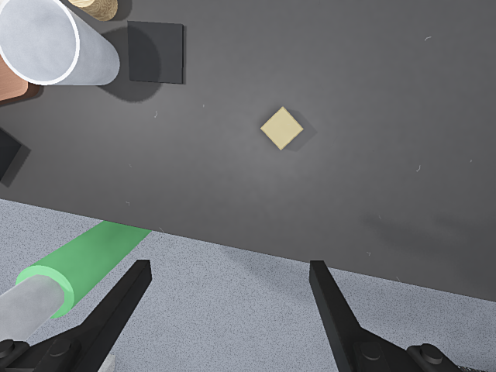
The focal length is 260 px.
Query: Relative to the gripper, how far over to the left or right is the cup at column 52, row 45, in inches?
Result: Estimate: 8.4 in left.
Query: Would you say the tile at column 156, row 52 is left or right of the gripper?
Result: Should be left.
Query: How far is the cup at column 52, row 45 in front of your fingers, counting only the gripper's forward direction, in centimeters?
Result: Around 22.3 cm forward.
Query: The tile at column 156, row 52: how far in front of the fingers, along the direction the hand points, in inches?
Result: About 9.8 in, forward only.
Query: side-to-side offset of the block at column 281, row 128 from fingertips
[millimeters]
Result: It's 42 mm right.
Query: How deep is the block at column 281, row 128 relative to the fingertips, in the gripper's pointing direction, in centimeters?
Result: The block at column 281, row 128 is 21.1 cm ahead.
